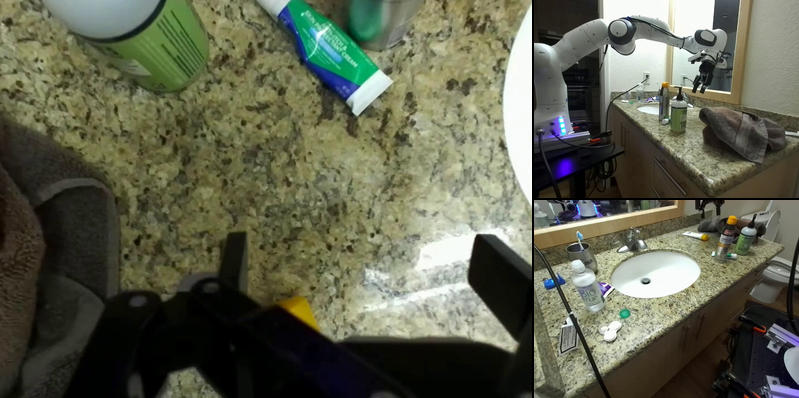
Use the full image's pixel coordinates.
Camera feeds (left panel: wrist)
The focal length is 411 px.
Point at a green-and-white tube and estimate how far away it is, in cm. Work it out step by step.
Position in the image: (333, 49)
Edge pixels: (302, 60), (336, 25)
Apparent size = √((336 - 302)² + (60 - 25)²) = 49 px
True size ≈ 3.4 cm
Distance = focal length × true size / apparent size = 411 × 3.4 / 49 = 28.5 cm
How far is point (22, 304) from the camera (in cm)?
23.5
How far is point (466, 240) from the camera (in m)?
0.294
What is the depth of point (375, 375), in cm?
7.4
